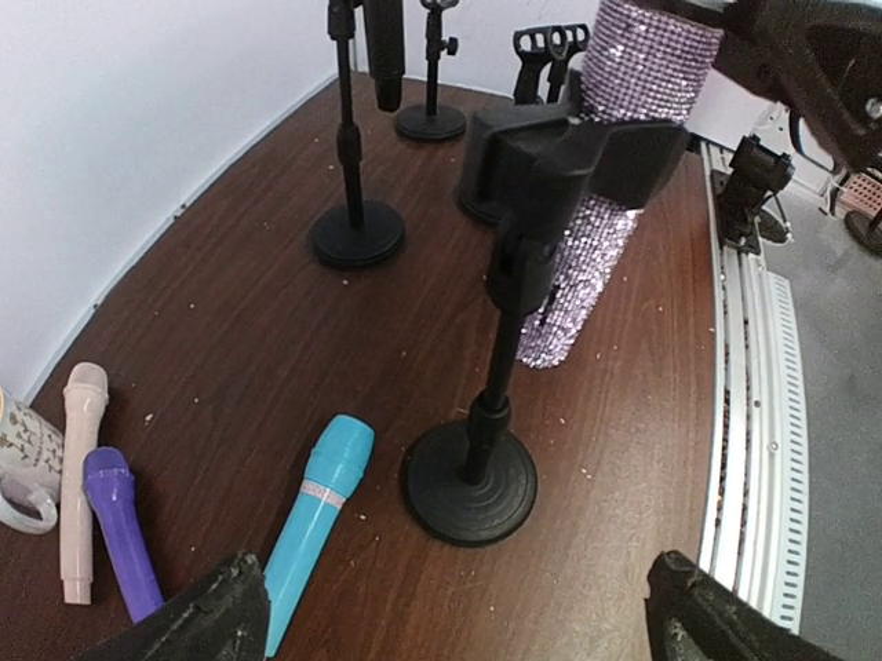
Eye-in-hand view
For a person facing the camera, which one is on their left, the blue microphone near <341, 453> or the glittery purple microphone near <648, 58>? -> The glittery purple microphone.
To centre the glittery purple microphone near <648, 58> by extending the frame, which side should I extend, left or right? -> Right.
Advising a photographer using on-camera flash on two matching objects: which risks being underexposed, the black microphone near <387, 35> or the glittery purple microphone near <648, 58>? -> The black microphone.
